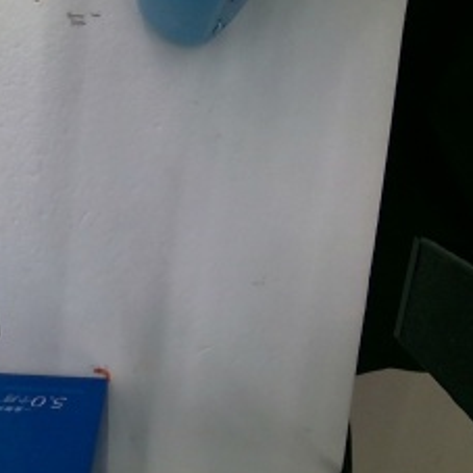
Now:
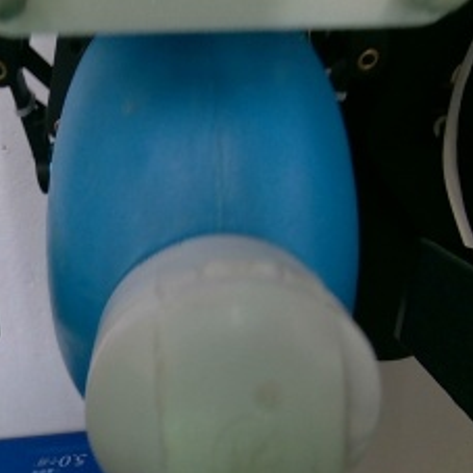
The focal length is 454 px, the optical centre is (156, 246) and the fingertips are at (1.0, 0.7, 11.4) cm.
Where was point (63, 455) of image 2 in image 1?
[37, 395]
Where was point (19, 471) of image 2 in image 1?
out of view
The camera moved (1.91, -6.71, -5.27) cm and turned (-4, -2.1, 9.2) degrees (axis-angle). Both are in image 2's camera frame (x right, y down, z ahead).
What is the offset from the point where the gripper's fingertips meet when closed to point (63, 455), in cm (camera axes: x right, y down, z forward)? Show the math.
In image 1: (37, 395)
Lens distortion: small
Corrected for the turn = (37, 395) rotated by (4, 2.1, -9.2) degrees = (79, 375)
Shift in y = 375 - 455 = -80 px
Pixels from centre = 375 - 246 = 129 px
Depth = (focal length * move down - pixels from centre * move ahead) / shift = (454 * (-6.71) - 129 * (-5.27)) / (-80) = (-3046.34 - (-679.83)) / (-80) = -2366.51 / (-80) = 29.6 cm
Right of the camera = (x - centre x) * depth / focal length = (63 - 156) * 29.6 / 454 = -6.1 cm
Down from the camera = (y - centre y) * depth / focal length = (455 - 246) * 29.6 / 454 = 13.6 cm
Offset = (right, down, depth) - fingertips = (-6.1, 13.6, 29.6) - (1.0, 0.7, 11.4) = (-7.1, 12.9, 18.2) cm
Between the fingers? no
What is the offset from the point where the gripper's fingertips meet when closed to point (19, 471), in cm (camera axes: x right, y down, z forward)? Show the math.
In image 1: out of view, so can't triangulate
Estimated depth: about 28.4 cm
Right of the camera: about -8.6 cm
Down from the camera: about 14.3 cm
Offset = (right, down, depth) - fingertips = (-8.6, 14.3, 28.4) - (1.0, 0.7, 11.4) = (-9.6, 13.6, 17.0) cm
Between the fingers? no
